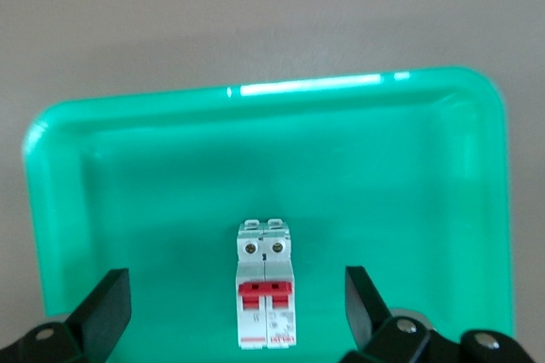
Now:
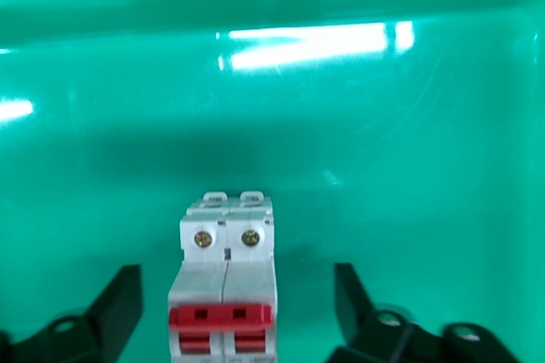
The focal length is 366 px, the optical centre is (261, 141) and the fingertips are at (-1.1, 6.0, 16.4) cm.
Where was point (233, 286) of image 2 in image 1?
[269, 273]
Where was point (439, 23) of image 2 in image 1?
[389, 112]
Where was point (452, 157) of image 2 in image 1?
[401, 195]
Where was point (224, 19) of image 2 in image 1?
[253, 115]
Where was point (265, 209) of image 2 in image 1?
[284, 230]
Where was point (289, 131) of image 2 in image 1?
[297, 180]
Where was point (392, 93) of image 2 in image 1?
[361, 156]
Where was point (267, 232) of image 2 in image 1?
[286, 244]
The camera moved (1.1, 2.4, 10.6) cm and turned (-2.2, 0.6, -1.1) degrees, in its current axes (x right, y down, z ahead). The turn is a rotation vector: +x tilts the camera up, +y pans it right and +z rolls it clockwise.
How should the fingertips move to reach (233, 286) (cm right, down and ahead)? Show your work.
In image 1: (269, 273)
Lens distortion: small
With the camera's turn undone = (269, 273) rotated by (2.2, -0.6, 1.1) degrees = (263, 257)
Shift in x = 263 - 233 = 30 px
Pixels from centre = 263 - 261 = 2 px
Depth = (focal length × move right - pixels from centre × move ahead) / shift = (366 × 1.1 - 2 × 10.6) / 30 = (402.6 - 21.2) / 30 = 381.4 / 30 = 12.7 cm
Right of the camera = (x - centre x) × depth / focal length = (233 - 261) × 12.7 / 366 = -1.0 cm
Down from the camera = (y - centre y) × depth / focal length = (286 - 141) × 12.7 / 366 = 5.0 cm
Offset = (right, down, depth) - fingertips = (-1.0, 5.0, 12.7) - (-1.1, 6.0, 16.4) = (0.1, -1.0, -3.7) cm
If I closed now, would that point be between the fingertips? maybe
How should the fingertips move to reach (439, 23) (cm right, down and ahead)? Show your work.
In image 1: (389, 112)
Lens distortion: small
With the camera's turn undone = (389, 112) rotated by (2.2, -0.6, 1.1) degrees = (386, 100)
Shift in y = 100 - 23 = 77 px
Pixels from centre = 100 - 141 = -41 px
Depth = (focal length × move down - pixels from centre × move ahead) / shift = (366 × 2.4 - (-41) × 10.6) / 77 = (878.4 - (-434.6)) / 77 = 1313 / 77 = 17.1 cm
Right of the camera = (x - centre x) × depth / focal length = (439 - 261) × 17.1 / 366 = 8.3 cm
Down from the camera = (y - centre y) × depth / focal length = (23 - 141) × 17.1 / 366 = -5.5 cm
Offset = (right, down, depth) - fingertips = (8.3, -5.5, 17.1) - (-1.1, 6.0, 16.4) = (9.4, -11.5, 0.7) cm
If I closed now, would that point be between the fingertips? no
